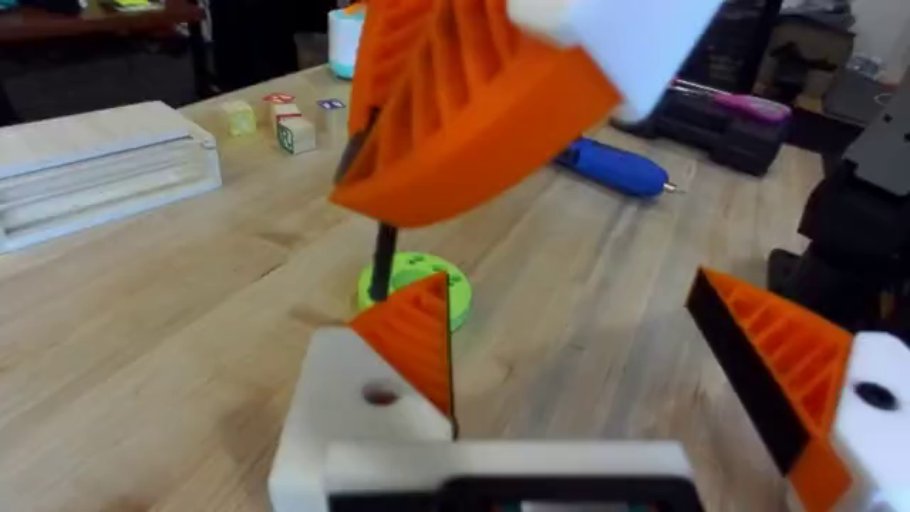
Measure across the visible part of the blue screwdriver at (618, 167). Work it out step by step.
True size ≈ 4.5 cm
Edges: (611, 188), (625, 151)
Apparent size = sqrt((625 - 611)^2 + (188 - 151)^2) = 40 px
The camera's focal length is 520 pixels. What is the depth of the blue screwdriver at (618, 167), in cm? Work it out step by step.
Depth = focal length * true size / apparent size = 520 * 4.5 / 40 = 58.5 cm
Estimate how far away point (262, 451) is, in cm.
29.9
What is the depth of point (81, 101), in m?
2.67
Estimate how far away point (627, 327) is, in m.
0.43
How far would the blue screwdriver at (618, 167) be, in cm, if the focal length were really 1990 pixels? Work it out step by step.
Depth = focal length * true size / apparent size = 1990 * 4.5 / 40 = 223.9 cm
